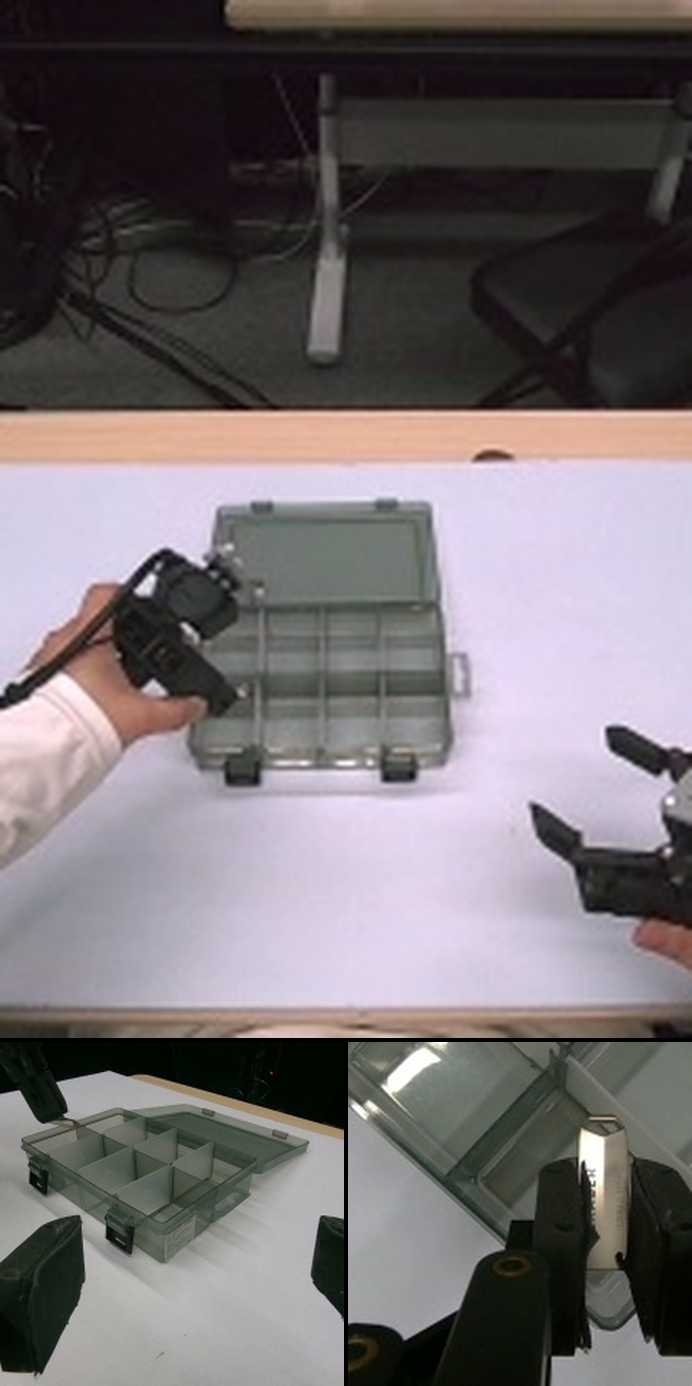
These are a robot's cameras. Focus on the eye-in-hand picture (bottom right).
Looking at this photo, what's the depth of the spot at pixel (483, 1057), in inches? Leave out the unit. 6.5
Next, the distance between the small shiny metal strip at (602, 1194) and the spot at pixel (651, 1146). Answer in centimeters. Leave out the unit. 4.6
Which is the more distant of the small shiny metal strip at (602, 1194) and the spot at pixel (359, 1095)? spot at pixel (359, 1095)
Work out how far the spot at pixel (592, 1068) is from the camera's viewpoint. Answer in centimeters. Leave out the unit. 16.2
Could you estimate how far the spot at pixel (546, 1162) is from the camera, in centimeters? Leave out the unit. 16.7
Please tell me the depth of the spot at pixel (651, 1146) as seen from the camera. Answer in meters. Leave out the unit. 0.137
